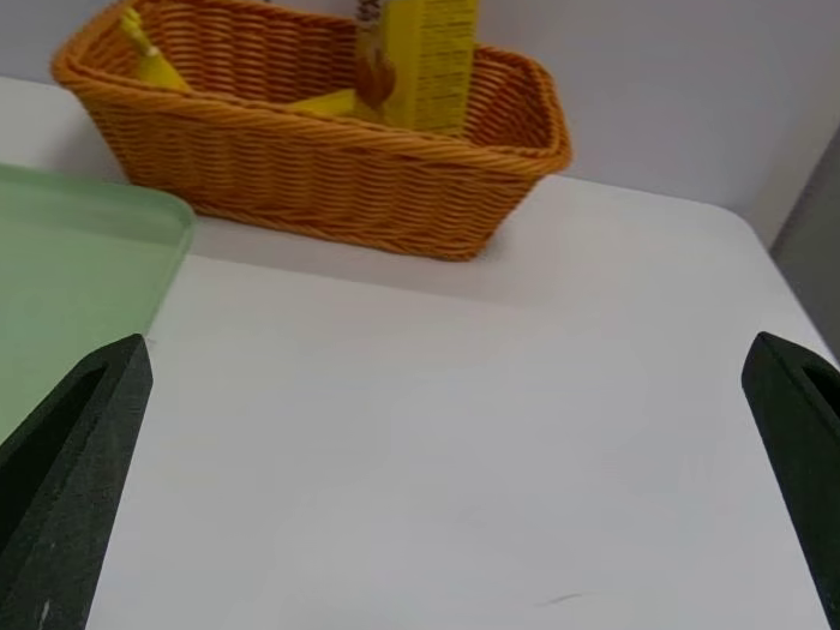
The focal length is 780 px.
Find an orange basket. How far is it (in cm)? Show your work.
Pixel: (341, 179)
Edges: (53, 73), (553, 171)
Size in pixels = √((553 - 53)² + (171 - 73)²) = 510 px
True size ≈ 26.7 cm
Depth = focal length · true size / size in pixels = 780 · 26.7 / 510 = 40.8 cm
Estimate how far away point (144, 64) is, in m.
0.440
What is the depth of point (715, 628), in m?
0.311
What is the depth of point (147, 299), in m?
0.409
